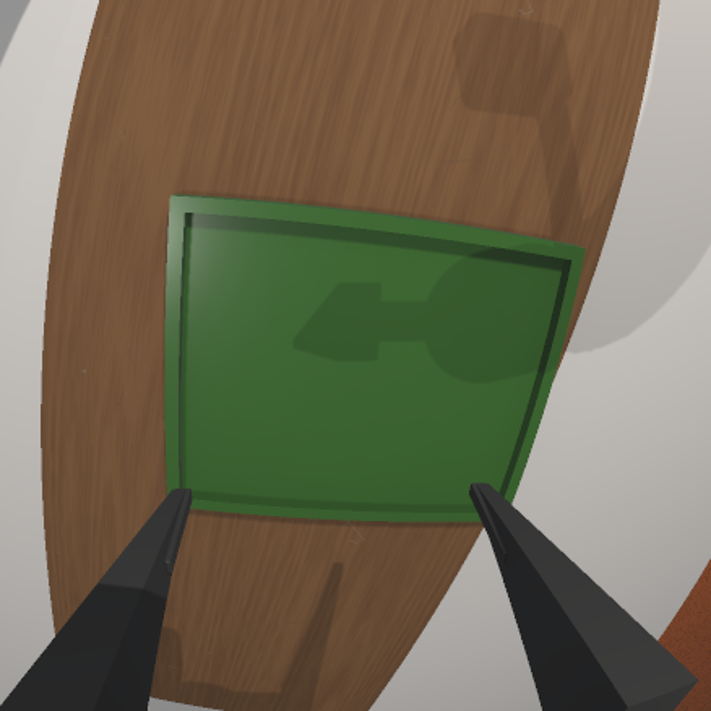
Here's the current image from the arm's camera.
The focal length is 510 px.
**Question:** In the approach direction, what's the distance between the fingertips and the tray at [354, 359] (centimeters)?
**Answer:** 10 centimeters

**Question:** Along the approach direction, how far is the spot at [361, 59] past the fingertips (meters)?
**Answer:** 0.10 meters

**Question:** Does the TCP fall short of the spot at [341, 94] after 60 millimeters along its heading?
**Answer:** yes

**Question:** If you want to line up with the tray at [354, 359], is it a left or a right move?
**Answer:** right

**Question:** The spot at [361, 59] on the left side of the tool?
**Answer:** no

